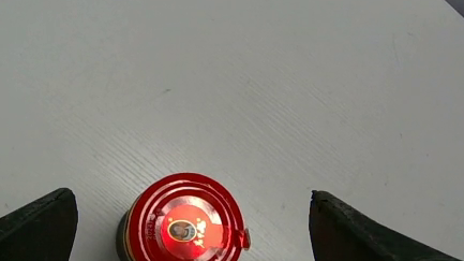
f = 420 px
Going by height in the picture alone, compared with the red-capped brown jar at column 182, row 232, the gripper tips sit higher.
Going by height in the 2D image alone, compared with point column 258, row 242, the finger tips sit higher.
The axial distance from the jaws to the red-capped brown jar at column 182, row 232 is 0.030 m.
